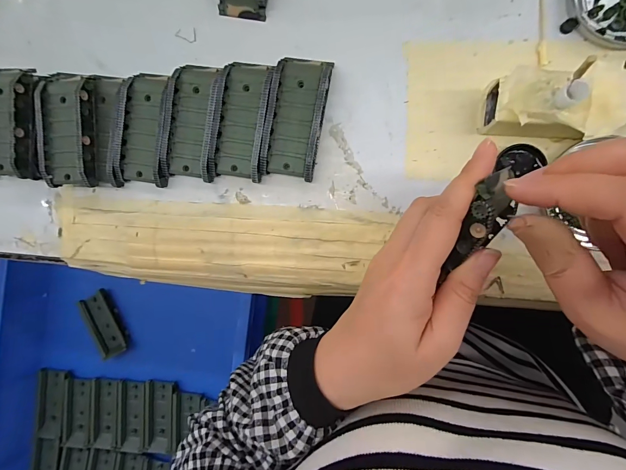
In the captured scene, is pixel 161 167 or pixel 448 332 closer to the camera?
pixel 448 332

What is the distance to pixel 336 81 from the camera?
26.8 cm

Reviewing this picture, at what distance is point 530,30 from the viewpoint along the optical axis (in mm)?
243

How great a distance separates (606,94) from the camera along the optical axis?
20.7 centimetres

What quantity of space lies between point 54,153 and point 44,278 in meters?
0.313

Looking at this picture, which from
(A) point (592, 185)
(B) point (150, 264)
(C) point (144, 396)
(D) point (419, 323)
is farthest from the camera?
(C) point (144, 396)

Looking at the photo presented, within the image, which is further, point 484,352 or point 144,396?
point 144,396

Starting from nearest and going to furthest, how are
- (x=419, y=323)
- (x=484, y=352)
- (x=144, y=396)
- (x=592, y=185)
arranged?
1. (x=592, y=185)
2. (x=419, y=323)
3. (x=484, y=352)
4. (x=144, y=396)

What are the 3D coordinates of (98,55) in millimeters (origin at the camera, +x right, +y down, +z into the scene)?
(-204, -171, 308)

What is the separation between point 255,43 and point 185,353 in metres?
0.496

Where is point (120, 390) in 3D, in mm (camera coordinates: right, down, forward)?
(-287, 232, 483)

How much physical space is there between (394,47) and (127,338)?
1.692ft

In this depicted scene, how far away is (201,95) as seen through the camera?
0.275 meters

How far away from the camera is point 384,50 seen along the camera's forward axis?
0.262 meters

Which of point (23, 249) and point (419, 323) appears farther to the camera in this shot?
point (23, 249)

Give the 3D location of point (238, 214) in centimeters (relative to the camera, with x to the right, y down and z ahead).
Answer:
(-6.4, -1.8, 27.9)

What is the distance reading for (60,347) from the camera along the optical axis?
525mm

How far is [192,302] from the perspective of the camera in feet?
1.957

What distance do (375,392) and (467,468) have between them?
0.058 metres

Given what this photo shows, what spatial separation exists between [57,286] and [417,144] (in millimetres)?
580

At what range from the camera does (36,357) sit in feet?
1.616

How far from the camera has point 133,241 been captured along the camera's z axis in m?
0.289

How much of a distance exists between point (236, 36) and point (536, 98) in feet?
0.780
